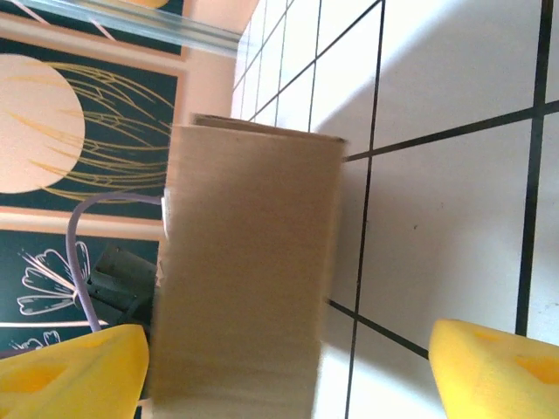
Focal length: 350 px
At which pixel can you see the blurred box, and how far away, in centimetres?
[245, 262], 10.1 cm
